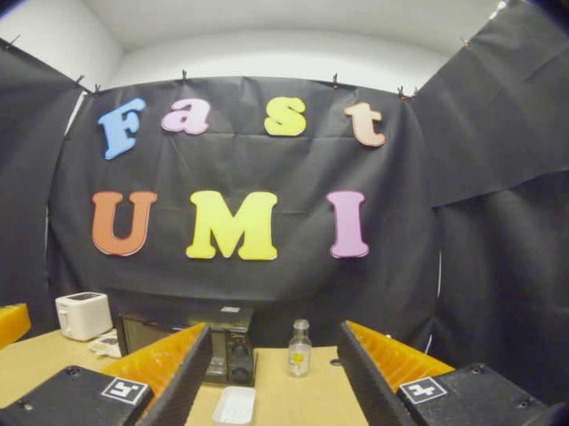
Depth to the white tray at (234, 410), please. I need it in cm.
Approximately 34.2 cm
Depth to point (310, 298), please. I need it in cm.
Approximately 86.7 cm
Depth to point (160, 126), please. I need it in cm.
Approximately 96.5 cm
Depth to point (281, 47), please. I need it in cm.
Approximately 132.7 cm
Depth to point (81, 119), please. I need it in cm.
Approximately 87.8 cm
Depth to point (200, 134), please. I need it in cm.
Approximately 100.9 cm
